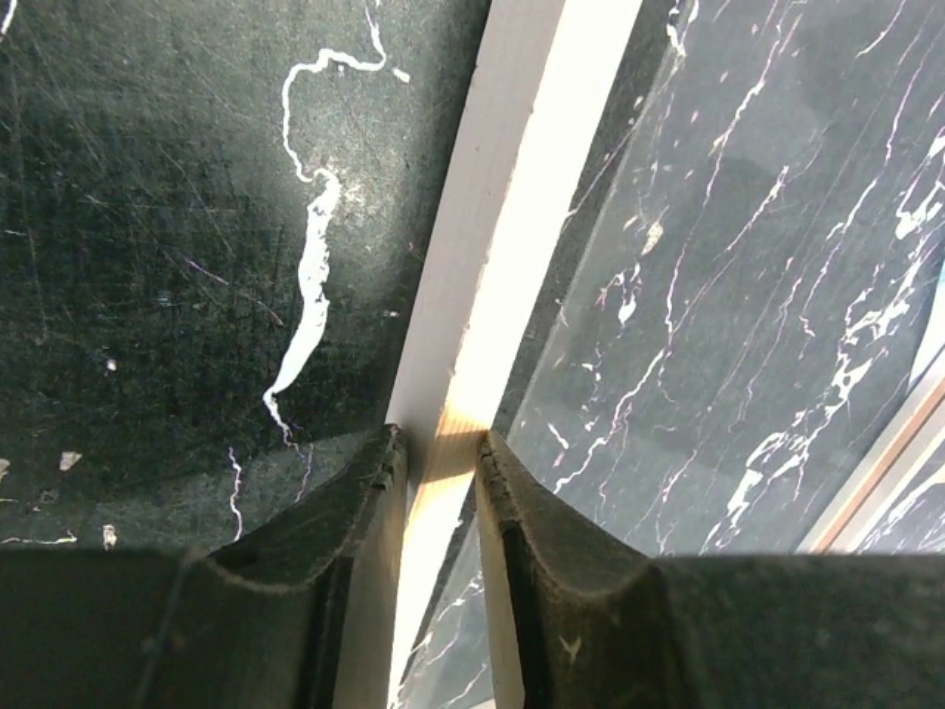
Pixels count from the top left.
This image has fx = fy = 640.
Under 5in from my fingertips to the wood strip at (x=554, y=40)? Yes or no? -> Yes.
